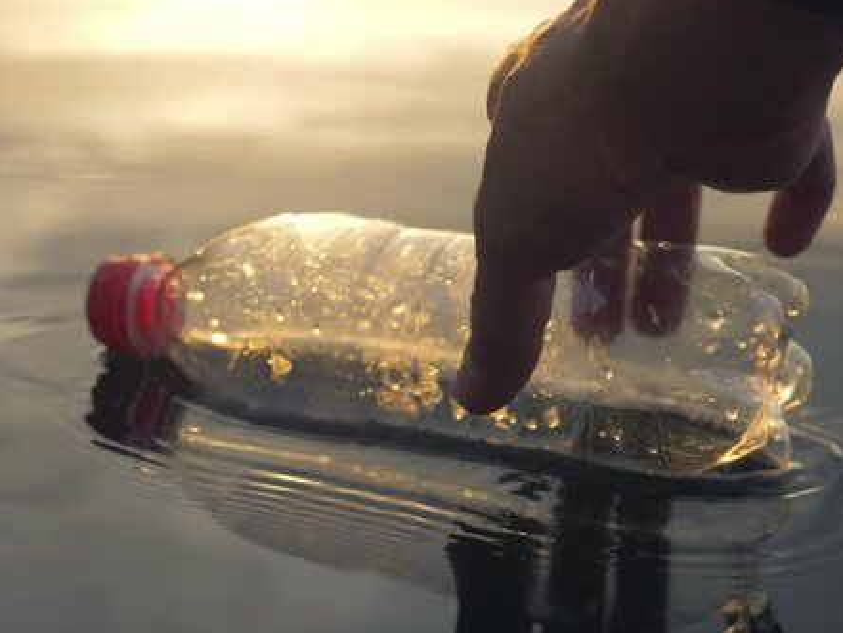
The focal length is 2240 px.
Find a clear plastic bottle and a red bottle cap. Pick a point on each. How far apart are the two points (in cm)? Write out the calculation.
Clear plastic bottle: at (410, 335), depth ~ 68.9 cm
Red bottle cap: at (130, 303), depth ~ 65.6 cm
Difference across the image ~ 8.2 cm
Depth difference = 68.9 - 65.6 = 3.3 cm
Total distance = sqrt(difference across the image**2 + depth difference**2) = sqrt(8.2**2 + 3.3**2) = 8.8 cm
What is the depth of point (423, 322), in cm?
69.0
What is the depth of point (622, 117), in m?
0.467
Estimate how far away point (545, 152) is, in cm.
47.6
